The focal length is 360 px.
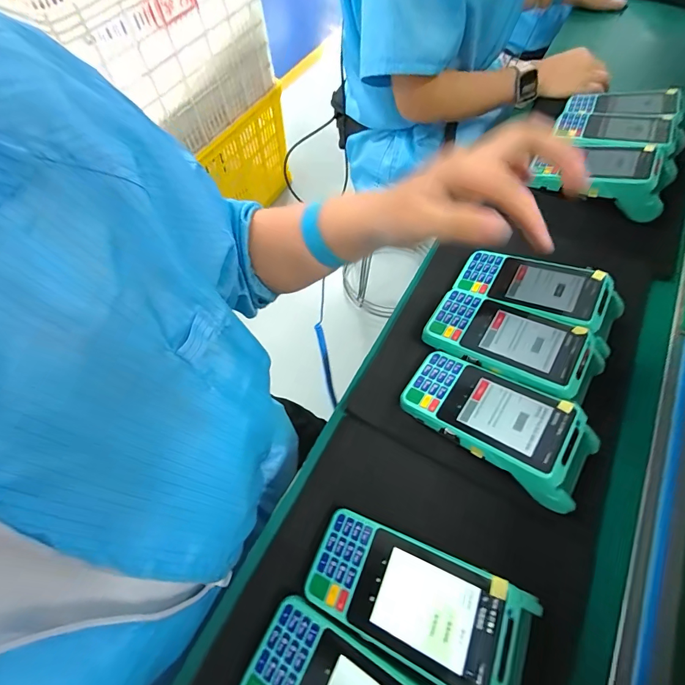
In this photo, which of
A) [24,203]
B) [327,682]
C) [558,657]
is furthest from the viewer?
[558,657]

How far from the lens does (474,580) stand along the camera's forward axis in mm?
262

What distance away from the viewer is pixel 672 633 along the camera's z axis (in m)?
0.36

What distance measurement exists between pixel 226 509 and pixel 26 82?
0.23 m

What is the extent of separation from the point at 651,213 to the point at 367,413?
1.499 feet

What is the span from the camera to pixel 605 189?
476 mm

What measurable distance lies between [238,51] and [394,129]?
0.74 metres

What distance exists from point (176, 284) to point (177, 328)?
2.5 centimetres

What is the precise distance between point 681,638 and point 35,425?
0.56 m

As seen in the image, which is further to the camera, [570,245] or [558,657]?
[570,245]

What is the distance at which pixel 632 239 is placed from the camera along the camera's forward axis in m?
0.49

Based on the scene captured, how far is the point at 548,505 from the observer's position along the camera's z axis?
0.32 meters

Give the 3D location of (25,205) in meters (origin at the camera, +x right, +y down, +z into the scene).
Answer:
(-0.132, -0.057, 0.150)

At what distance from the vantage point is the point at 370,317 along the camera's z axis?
133.7 centimetres

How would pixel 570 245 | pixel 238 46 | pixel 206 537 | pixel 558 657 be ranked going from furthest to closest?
pixel 238 46 > pixel 570 245 > pixel 558 657 > pixel 206 537

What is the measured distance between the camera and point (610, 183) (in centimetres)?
46.9

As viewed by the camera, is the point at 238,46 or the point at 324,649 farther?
the point at 238,46

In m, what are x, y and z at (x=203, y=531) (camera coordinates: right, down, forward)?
(-0.079, 0.108, 0.206)

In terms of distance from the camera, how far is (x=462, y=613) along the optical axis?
254mm

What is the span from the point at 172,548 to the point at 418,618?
18.5 cm

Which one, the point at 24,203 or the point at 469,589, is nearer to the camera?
the point at 24,203

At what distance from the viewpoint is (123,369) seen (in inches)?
6.91

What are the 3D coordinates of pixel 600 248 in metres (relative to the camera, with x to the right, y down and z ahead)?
(0.368, -0.134, 0.515)
